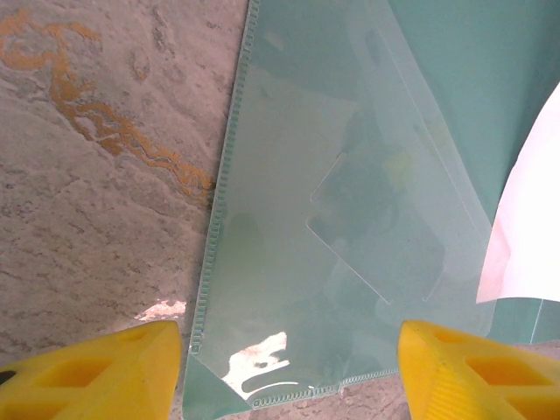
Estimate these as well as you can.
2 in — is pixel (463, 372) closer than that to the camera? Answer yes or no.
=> no
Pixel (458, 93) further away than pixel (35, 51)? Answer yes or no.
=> yes
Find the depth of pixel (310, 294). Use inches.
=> The distance from the camera to pixel (310, 294) comes out to 5.3 in.
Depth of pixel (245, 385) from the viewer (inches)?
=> Pixel (245, 385) is at a depth of 5.0 in.
